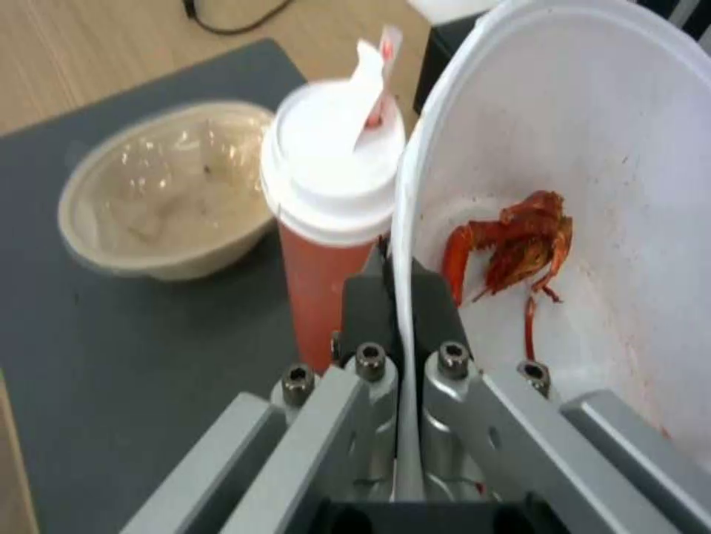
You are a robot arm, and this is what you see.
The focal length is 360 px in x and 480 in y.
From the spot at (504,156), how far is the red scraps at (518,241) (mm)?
Just about 35 mm.
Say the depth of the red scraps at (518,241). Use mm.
It's 195 mm away.
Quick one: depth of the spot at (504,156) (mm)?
I'd estimate 187 mm.
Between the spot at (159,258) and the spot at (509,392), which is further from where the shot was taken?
The spot at (159,258) sits farther back.
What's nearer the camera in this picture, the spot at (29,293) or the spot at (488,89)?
Looks like the spot at (488,89).
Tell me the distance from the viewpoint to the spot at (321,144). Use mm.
Maybe 200 mm.
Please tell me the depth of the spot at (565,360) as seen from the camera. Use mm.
The depth is 201 mm.
